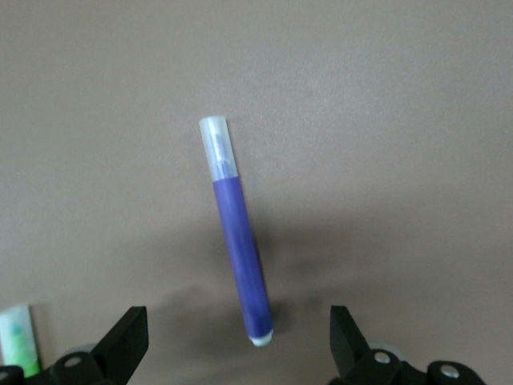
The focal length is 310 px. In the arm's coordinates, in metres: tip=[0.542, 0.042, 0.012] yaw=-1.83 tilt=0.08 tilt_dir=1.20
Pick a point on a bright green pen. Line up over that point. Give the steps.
Bright green pen: pixel (18, 338)
Where the gripper would land: (241, 308)
Error right in the picture ~ -0.138 m
Error up in the picture ~ -0.022 m
Picture right, in the arm's axes = (cos(yaw), sin(yaw)) = (cos(-1.83), sin(-1.83)) = (-0.256, -0.967)
Picture up, in the arm's axes = (-sin(yaw), cos(yaw)) = (0.967, -0.256)
Move = error right * picture right + error up * picture up = -0.138 * (-0.256, -0.967) + (-0.022) * (0.967, -0.256) = (0.014, 0.139) m
New position = tip + move = (0.542, 0.042) + (0.014, 0.139) = (0.556, 0.181) m
Distance to move = sqrt(0.014**2 + 0.139**2) = 0.140 m
Already lined up (within 0.02 m)? 0.140 >= 0.02, so no
